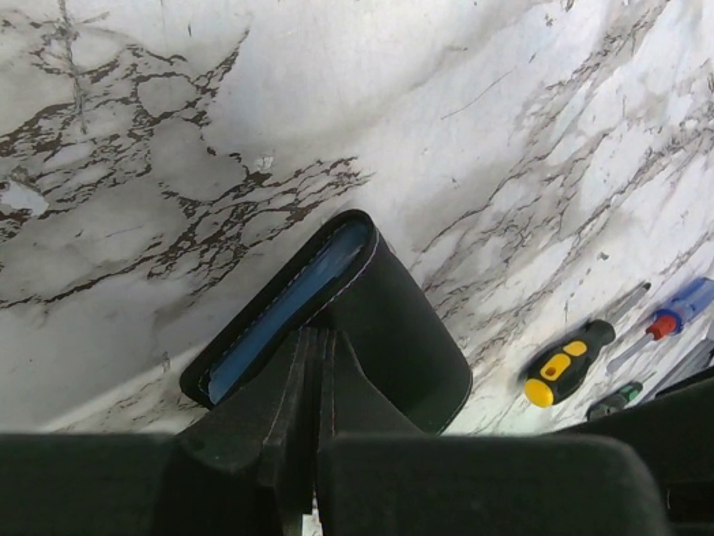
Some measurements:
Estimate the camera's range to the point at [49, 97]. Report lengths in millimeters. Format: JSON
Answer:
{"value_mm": 98}
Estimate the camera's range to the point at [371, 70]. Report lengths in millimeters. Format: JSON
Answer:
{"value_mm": 146}
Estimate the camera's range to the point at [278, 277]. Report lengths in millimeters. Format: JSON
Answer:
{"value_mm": 155}
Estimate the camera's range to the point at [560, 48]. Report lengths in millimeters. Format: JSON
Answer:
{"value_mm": 199}
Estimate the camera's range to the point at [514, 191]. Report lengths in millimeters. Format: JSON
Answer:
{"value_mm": 222}
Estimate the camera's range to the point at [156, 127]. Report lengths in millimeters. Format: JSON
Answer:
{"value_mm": 114}
